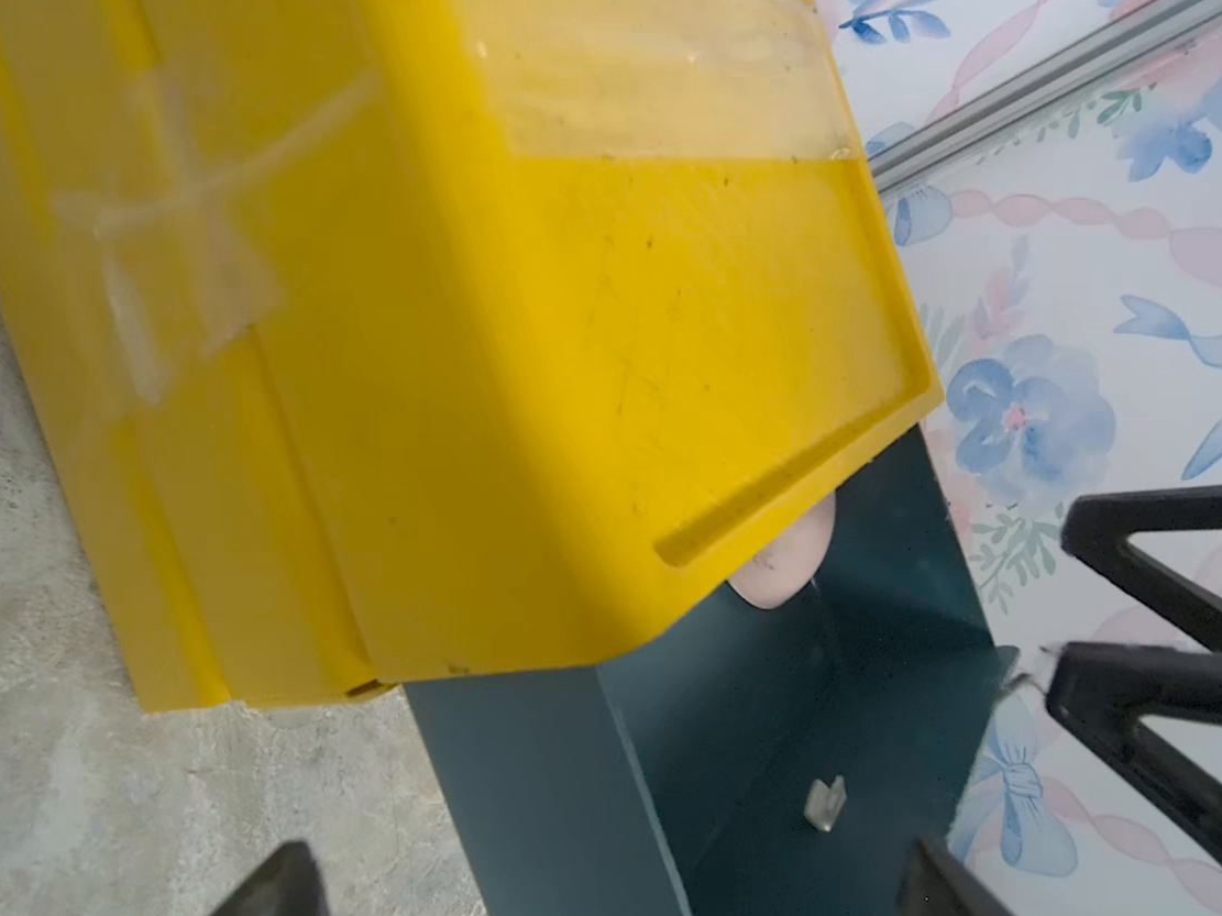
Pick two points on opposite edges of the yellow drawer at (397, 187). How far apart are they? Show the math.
Physical span ≈ 26.0 cm
Edges: (5, 314), (827, 49)
Span in the image = √((827 − 5)² + (314 − 49)²) = 864 px
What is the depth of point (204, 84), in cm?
13.2
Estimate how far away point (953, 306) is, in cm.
75.6
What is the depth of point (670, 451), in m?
0.13
